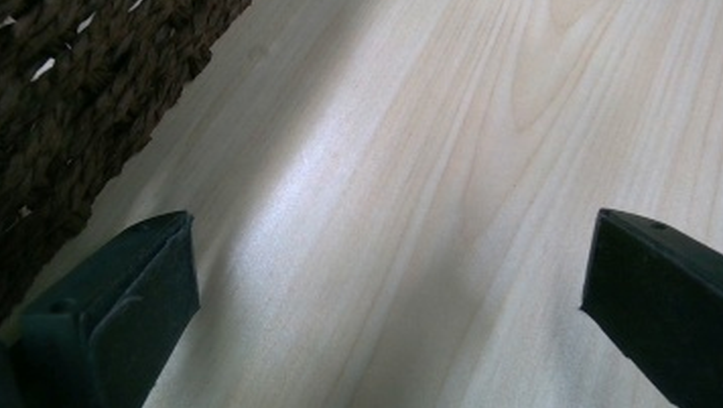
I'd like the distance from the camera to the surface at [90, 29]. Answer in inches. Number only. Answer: 3.2
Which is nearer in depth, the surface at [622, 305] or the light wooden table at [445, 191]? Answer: surface at [622, 305]
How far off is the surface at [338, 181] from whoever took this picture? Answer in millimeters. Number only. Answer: 120
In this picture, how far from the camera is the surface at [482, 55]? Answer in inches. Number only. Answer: 5.5
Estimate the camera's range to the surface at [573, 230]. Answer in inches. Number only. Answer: 4.9
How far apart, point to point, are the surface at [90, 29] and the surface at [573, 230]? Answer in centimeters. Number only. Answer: 12.7
